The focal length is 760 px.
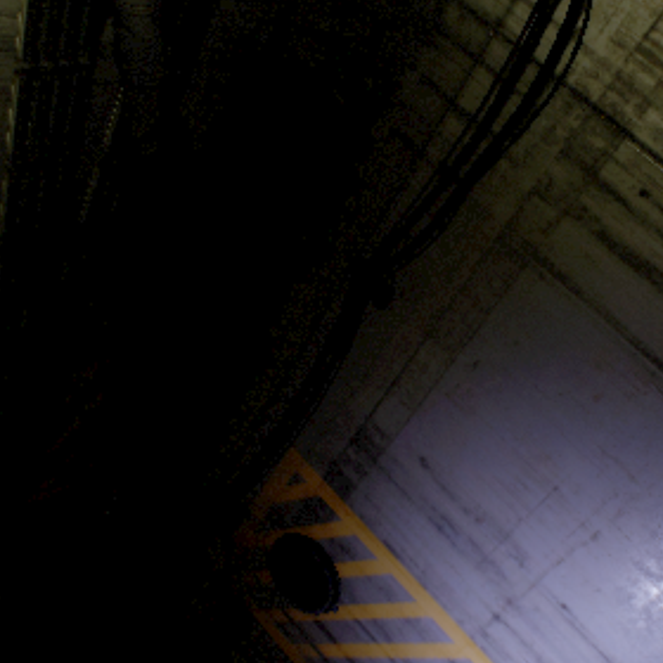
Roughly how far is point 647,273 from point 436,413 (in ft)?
6.53

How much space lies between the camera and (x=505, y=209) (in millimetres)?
5186

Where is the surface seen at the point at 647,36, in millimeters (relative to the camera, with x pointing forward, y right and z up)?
(4386, 1889, 1735)

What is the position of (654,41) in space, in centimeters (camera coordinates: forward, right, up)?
(437, 192, 170)

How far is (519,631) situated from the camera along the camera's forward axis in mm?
5944

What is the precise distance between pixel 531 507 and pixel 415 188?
256 cm

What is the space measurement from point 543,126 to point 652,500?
2633mm

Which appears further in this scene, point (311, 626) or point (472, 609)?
point (311, 626)

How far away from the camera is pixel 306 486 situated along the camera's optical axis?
23.1 ft

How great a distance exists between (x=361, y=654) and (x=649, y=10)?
19.3 ft

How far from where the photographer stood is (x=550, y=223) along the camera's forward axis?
5012 millimetres

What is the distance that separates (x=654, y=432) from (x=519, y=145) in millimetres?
2120

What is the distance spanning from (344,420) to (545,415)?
1865mm

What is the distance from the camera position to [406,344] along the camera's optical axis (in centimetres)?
596

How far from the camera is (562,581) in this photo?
18.4ft

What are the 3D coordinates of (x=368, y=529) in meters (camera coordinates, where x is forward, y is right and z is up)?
(6.69, 0.36, -1.77)

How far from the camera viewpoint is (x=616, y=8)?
4.45m

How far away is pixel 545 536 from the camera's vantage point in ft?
18.4

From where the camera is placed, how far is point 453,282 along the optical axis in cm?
557
